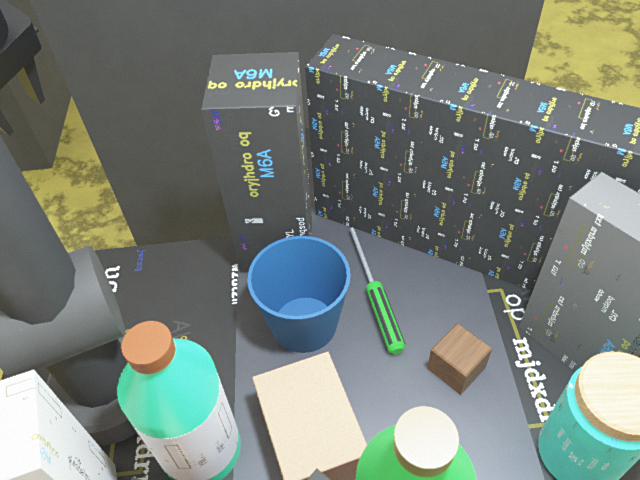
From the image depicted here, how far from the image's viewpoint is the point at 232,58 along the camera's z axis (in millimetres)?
495

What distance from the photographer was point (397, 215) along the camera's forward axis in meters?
0.597

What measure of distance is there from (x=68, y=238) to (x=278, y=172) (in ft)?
4.047

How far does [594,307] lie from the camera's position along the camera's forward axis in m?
0.467

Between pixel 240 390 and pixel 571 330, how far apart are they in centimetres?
28.6

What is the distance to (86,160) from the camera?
5.782 feet

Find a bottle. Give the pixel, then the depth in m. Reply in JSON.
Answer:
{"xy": [177, 404], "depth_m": 0.385}

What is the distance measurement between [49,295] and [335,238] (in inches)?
12.51

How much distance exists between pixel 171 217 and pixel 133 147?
0.535 ft

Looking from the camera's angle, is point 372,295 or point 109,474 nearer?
point 109,474

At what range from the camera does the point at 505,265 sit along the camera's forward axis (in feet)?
1.890

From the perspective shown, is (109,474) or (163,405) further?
(109,474)

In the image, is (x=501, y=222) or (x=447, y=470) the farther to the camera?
(x=501, y=222)

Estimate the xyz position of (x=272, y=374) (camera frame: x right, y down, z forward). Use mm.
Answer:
(-38, 109, 490)

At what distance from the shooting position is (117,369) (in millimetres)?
478

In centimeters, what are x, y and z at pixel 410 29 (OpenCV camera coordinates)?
(12.1, -28.2, 81.2)

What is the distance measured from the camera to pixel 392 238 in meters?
0.627

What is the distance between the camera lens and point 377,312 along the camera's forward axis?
56.0 cm

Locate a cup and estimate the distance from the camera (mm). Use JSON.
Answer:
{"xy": [300, 290], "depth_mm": 580}
